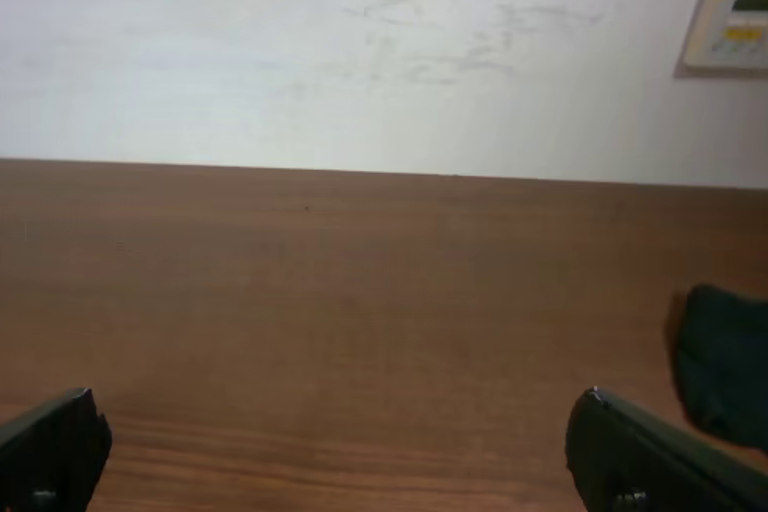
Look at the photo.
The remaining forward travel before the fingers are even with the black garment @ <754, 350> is 21 cm.
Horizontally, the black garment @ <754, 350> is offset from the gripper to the right.
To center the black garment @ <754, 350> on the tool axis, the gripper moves 29 cm to the right and 15 cm down.
